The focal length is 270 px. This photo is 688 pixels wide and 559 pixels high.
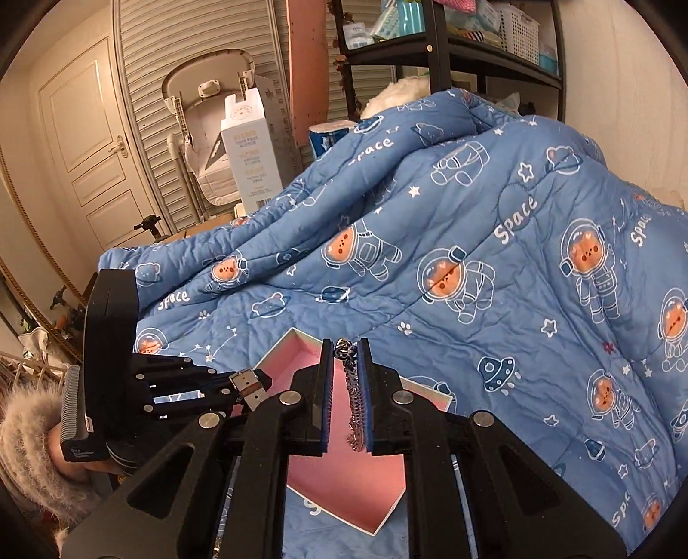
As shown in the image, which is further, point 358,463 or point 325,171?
point 325,171

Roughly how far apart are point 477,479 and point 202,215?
4.871ft

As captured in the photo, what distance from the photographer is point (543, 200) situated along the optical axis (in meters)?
0.236

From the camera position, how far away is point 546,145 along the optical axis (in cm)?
22.0

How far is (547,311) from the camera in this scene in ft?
0.870

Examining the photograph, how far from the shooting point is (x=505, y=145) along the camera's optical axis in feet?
0.819

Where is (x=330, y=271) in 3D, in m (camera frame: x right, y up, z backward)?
(-0.018, 0.008, -0.380)

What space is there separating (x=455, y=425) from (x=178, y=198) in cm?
163.0

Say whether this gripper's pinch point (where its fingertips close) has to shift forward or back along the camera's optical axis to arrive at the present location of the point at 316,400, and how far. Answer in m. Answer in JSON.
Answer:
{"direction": "back", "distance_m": 0.052}

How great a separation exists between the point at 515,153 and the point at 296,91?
24.29 inches

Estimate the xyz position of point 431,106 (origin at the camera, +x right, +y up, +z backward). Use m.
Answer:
(0.156, 0.304, -0.380)

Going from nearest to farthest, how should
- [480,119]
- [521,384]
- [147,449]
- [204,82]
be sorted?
[147,449]
[521,384]
[480,119]
[204,82]

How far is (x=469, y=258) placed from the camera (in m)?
0.293

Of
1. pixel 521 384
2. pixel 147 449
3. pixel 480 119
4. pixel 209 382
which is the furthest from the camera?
pixel 480 119

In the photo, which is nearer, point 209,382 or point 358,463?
point 209,382

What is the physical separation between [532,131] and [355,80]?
1.506m

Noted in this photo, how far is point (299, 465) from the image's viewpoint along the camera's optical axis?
8.79 inches

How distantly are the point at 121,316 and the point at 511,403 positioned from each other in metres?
0.353

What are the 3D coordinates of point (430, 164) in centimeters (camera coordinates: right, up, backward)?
(11.9, 15.5, -32.4)

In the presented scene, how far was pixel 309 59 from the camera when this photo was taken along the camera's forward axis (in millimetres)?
583

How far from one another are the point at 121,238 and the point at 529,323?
8.440 ft

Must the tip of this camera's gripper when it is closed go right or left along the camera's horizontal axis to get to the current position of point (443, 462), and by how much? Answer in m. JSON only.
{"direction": "right", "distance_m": 0.023}

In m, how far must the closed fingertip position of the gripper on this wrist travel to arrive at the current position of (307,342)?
0.193

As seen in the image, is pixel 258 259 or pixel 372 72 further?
pixel 372 72

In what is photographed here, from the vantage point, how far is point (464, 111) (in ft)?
1.331

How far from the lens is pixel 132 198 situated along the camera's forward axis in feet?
5.096

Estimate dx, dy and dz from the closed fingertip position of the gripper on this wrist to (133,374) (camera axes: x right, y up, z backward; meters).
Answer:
(-0.159, -0.037, -0.013)
